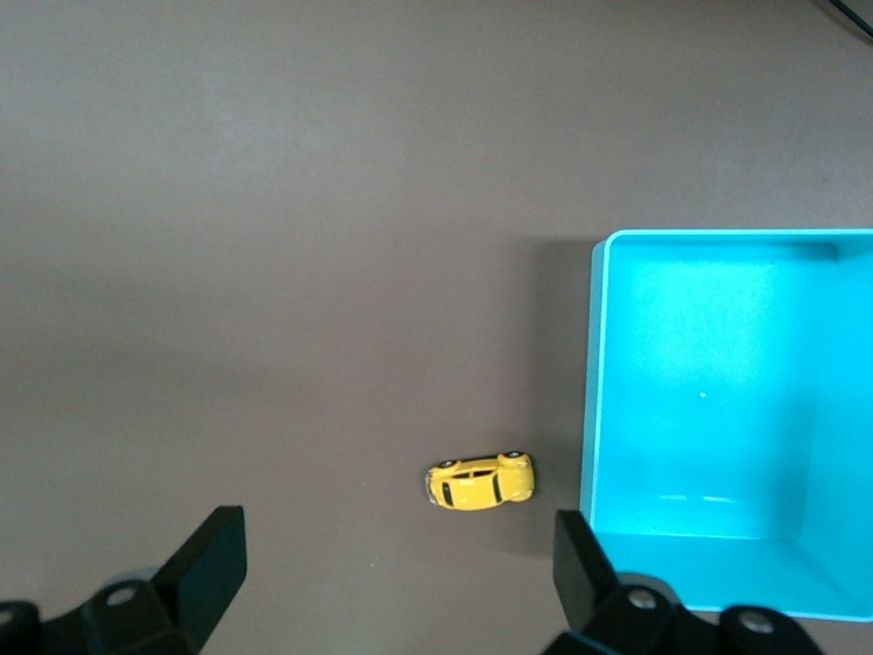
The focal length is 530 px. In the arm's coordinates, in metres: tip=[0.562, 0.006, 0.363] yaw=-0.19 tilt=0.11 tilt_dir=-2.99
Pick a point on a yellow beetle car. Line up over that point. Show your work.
Yellow beetle car: pixel (483, 483)
Where the gripper would land: (463, 332)
Offset right in the picture ≈ 0.020 m
Offset up in the picture ≈ -0.145 m
Picture right, in the arm's axes = (cos(yaw), sin(yaw)) = (cos(-0.19), sin(-0.19)) = (0.982, -0.189)
Picture up, in the arm's axes = (-sin(yaw), cos(yaw)) = (0.189, 0.982)
Move = offset right × picture right + offset up × picture up = 0.020 × (0.982, -0.189) + (-0.145) × (0.189, 0.982) = (-0.008, -0.146) m
New position = tip + move = (0.562, 0.006) + (-0.008, -0.146) = (0.554, -0.140) m
Length of the move = √((-0.008)² + (-0.146)²) = 0.146 m
Already lined up (within 0.02 m)? 0.146 ≥ 0.02, so no
